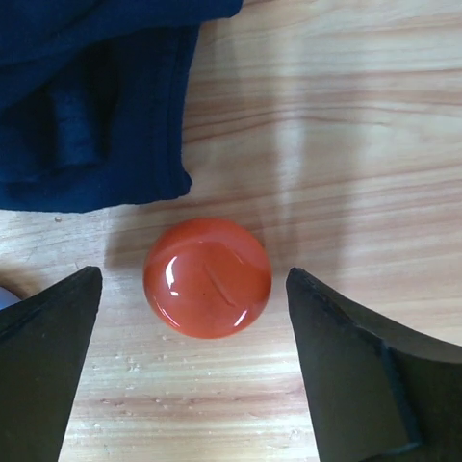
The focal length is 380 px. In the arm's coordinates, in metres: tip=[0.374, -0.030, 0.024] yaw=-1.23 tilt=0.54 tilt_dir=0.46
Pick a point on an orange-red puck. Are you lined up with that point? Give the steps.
Orange-red puck: pixel (206, 269)
Spot straight below the gripper: (192, 277)
Offset right in the image ≈ 0.007 m
Offset up in the image ≈ 0.009 m
Image right, in the arm's axes = (cos(yaw), sin(yaw)) = (cos(-1.23), sin(-1.23)) = (0.334, -0.942)
Image up, in the arm's axes = (-sin(yaw), cos(yaw)) = (0.942, 0.334)
Move = offset right × image right + offset up × image up = 0.007 × (0.334, -0.942) + 0.009 × (0.942, 0.334) = (0.011, -0.004) m
Goal = tip + move = (0.374, -0.030) + (0.011, -0.004) = (0.385, -0.034) m
Length of the move = √(0.011² + (-0.004)²) = 0.012 m
Lined up (within 0.02 m)? 0.012 < 0.02, so yes
